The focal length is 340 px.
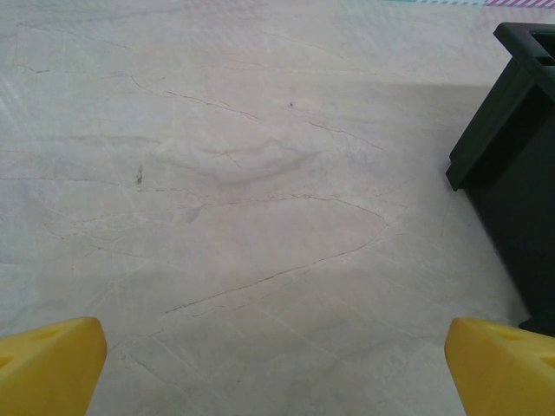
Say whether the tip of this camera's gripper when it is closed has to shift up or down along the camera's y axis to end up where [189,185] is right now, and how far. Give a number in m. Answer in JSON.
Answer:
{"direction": "up", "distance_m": 0.049}

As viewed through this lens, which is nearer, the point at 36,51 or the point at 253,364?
the point at 253,364

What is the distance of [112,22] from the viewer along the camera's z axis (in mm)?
298

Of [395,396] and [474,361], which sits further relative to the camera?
[395,396]

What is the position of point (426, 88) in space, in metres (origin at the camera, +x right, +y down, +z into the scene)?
(0.119, -0.094, 0.263)

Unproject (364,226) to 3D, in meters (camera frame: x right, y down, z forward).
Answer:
(0.048, 0.009, 0.179)

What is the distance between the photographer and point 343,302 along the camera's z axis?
0.153 m

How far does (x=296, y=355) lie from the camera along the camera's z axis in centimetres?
13.8

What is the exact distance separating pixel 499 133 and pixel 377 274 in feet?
0.287

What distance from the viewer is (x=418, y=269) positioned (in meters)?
0.165

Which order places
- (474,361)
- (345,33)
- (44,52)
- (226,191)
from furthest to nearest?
(345,33) > (44,52) > (226,191) > (474,361)

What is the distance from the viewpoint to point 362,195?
0.192 meters

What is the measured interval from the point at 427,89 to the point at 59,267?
270 mm

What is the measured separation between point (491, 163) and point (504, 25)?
0.208 ft

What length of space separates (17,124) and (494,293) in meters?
0.286

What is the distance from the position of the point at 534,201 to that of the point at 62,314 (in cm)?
20.8

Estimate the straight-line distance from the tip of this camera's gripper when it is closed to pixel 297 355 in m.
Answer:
0.052

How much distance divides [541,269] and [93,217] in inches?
8.29

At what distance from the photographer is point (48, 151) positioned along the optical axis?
0.199 meters

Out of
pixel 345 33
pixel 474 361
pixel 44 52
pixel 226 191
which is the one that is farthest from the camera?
pixel 345 33

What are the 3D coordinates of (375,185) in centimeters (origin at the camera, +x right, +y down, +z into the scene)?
(6.0, -1.4, 19.8)

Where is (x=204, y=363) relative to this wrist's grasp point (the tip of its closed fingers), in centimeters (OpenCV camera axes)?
(-2.8, 2.6, 4.1)

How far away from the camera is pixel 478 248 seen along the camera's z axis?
6.89 inches

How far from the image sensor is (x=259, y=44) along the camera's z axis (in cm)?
28.9

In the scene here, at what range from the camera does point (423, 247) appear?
0.569 feet

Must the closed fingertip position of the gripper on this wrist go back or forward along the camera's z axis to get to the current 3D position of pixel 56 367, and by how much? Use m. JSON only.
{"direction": "back", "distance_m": 0.019}

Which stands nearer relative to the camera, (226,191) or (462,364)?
(462,364)
